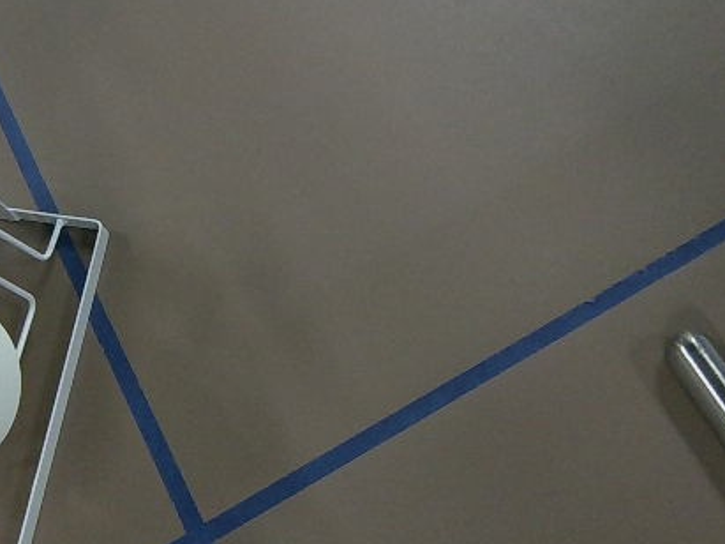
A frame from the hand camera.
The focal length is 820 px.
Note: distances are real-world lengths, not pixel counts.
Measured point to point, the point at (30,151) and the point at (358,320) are two hundred twenty millimetres apart.
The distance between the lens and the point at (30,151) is four hundred seventy-one millimetres.
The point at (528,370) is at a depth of four hundred thirty-three millimetres.
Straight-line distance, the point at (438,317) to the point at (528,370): fifty-three millimetres.
